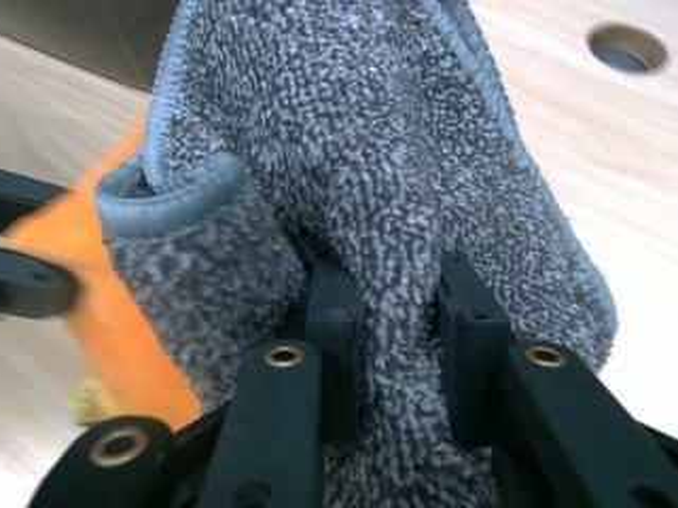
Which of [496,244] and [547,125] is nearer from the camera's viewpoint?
[496,244]

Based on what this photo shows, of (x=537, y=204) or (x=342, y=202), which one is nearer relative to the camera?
(x=342, y=202)

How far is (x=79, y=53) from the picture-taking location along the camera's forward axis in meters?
0.28

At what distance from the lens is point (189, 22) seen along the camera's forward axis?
0.318 feet

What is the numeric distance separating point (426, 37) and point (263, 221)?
69 millimetres

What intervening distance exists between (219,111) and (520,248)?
0.08 metres

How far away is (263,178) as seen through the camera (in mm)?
95

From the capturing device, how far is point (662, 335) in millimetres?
198

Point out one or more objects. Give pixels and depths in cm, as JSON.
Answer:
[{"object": "bunched grey cloth", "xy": [376, 159], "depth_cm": 8.9}]

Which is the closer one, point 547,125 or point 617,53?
point 547,125

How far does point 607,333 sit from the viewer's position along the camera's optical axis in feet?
0.36

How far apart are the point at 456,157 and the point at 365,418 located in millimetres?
72

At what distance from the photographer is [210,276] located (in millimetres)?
87

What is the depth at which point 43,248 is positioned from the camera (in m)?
0.11

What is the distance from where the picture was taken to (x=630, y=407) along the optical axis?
0.601 ft

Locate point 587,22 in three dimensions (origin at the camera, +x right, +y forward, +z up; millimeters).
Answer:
(169, 307, 157)

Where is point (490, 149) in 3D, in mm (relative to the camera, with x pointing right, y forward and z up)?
(41, 123, 28)

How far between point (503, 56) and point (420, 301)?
0.26 m
